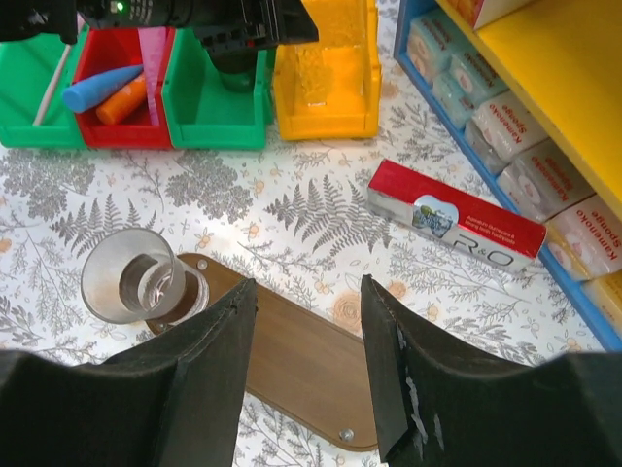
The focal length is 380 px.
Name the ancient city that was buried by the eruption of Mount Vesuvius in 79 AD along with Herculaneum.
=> Pompeii
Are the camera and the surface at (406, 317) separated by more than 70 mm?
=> yes
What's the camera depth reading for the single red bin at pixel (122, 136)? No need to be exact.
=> approx. 486 mm
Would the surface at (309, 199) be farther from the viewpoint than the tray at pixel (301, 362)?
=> yes
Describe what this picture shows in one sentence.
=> Two black gripper fingers hover over a table with a leafy-patterned cover, where a brown board, clear cups, a red and white box, colorful bins and a rack of packets are laid out.
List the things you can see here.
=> There are green, red and yellow bins, clear cups, a brown board, a red and white box, a blue and yellow rack holding packets, and black gripper fingers.
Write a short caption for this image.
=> Robot gripper above a cluttered patterned tabletop
